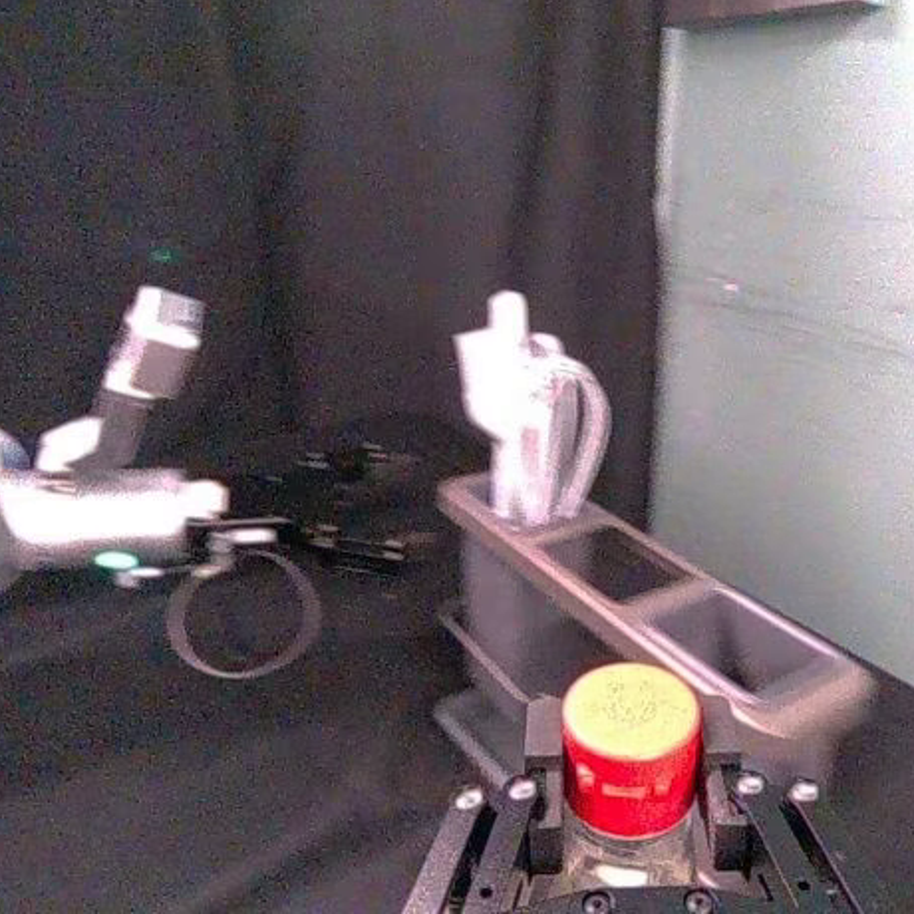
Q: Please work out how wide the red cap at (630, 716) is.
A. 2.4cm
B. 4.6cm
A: A
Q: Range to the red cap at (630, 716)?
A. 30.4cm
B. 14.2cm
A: B
